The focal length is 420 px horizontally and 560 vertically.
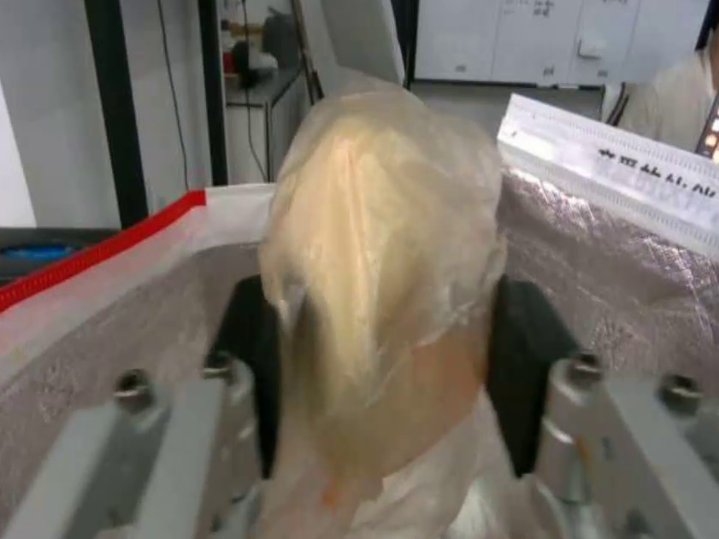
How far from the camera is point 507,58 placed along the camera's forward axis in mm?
2478

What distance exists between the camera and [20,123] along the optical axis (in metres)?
0.654

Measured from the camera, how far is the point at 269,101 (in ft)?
6.198

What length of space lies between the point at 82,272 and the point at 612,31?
289.9cm

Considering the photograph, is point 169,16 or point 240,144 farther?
point 240,144

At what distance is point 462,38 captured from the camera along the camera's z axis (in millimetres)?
2462

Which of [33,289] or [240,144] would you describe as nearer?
[33,289]

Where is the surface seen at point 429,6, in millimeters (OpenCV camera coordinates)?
(403, -1140, 2429)

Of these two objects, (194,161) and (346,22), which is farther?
(346,22)

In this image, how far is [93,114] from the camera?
2.680 ft

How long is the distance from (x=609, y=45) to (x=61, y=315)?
9.554 feet

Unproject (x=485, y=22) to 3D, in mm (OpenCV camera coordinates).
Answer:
(723, -1068, 2430)

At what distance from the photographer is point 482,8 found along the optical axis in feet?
7.900

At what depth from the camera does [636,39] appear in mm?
2421

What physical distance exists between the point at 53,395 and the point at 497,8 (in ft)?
8.738

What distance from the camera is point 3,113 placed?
62.8 centimetres

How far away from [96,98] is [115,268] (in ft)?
2.529

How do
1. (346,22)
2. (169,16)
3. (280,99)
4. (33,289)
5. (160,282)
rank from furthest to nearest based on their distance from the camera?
1. (280,99)
2. (346,22)
3. (169,16)
4. (160,282)
5. (33,289)

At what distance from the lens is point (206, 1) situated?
1167 mm

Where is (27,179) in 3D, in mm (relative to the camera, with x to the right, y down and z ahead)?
(-548, -111, 674)

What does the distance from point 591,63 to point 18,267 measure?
9.135 ft

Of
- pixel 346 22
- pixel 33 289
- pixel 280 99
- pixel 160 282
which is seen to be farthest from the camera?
pixel 280 99

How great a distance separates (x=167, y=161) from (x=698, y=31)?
112.65 inches
